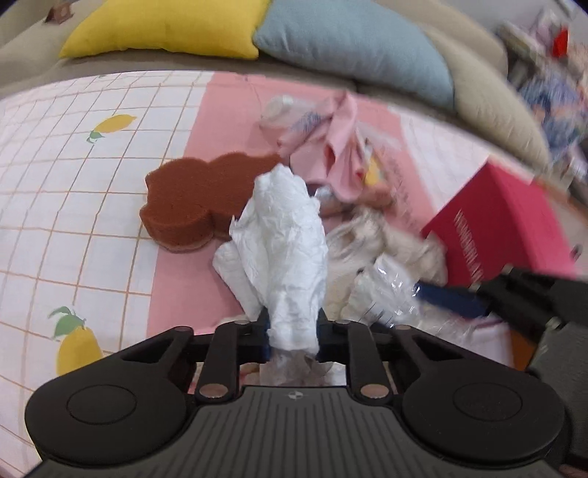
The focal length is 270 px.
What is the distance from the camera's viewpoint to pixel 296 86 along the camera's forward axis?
365mm

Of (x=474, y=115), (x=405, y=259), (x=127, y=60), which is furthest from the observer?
(x=474, y=115)

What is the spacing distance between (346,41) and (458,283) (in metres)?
0.413

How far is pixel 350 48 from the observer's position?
371 millimetres

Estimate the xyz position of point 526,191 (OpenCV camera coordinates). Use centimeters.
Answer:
(20.8, -4.9, 17.9)

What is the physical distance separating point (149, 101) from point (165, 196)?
0.670 feet

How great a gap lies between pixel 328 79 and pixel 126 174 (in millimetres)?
386

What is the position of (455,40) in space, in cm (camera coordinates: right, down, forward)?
(71.4, -91.7, 80.5)

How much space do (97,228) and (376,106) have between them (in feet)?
1.381

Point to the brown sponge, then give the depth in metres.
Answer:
(194, 199), 0.190 metres

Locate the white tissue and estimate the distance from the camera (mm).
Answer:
[284,254], 127 mm

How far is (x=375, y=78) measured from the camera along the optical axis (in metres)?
0.426

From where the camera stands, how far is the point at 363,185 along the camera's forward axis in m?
0.225

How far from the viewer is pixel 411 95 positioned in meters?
0.469

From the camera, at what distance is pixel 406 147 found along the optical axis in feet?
1.160

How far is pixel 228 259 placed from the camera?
0.161 m

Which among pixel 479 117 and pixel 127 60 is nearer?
pixel 127 60

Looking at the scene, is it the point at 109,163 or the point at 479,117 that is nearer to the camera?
the point at 109,163

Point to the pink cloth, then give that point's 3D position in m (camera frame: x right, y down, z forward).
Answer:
(176, 294), at (-0.089, 0.036, 0.189)

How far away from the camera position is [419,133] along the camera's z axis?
38.3 centimetres
